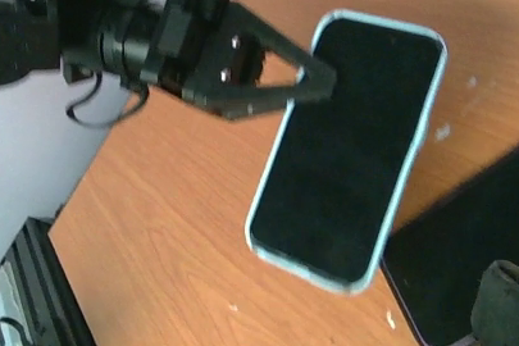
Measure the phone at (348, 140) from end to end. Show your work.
True size: about 15.4 cm
Edge pixels: (299, 277), (392, 20)
Apparent size = sqrt((392 - 299)^2 + (277 - 20)^2) = 273 px
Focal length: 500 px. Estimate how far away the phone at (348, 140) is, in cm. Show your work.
Distance = focal length * true size / apparent size = 500 * 15.4 / 273 = 28.2 cm
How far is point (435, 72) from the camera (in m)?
0.27
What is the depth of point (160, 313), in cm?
44.3
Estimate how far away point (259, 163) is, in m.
0.44
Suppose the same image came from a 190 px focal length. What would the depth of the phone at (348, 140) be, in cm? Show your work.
Distance = focal length * true size / apparent size = 190 * 15.4 / 273 = 10.7 cm
